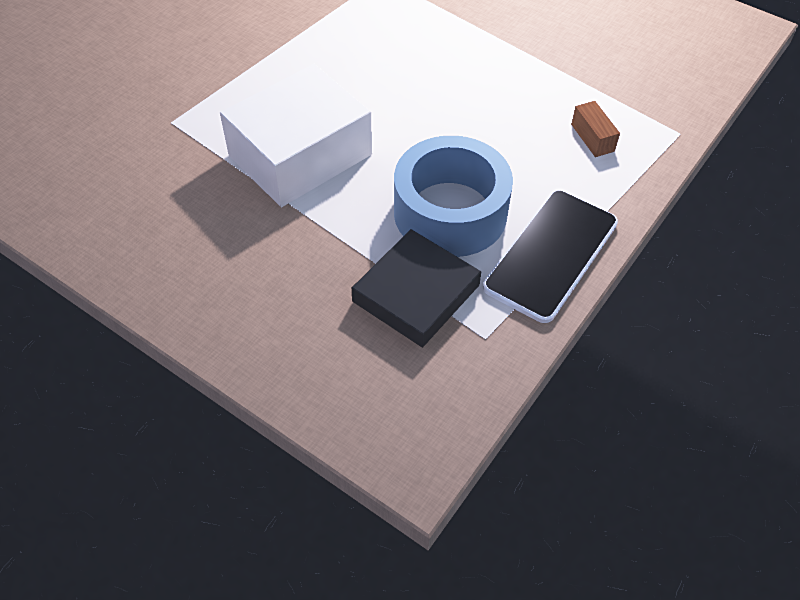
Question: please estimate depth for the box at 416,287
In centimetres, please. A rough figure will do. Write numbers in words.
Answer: Seventy-five centimetres.

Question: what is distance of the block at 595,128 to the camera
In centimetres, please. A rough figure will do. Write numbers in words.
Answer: Eighty-six centimetres.

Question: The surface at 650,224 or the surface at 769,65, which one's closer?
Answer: The surface at 650,224.

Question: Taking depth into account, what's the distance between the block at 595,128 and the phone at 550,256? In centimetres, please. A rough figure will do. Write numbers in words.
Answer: Sixteen centimetres.

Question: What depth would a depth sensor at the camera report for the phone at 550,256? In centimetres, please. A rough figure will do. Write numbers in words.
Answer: Seventy-nine centimetres.

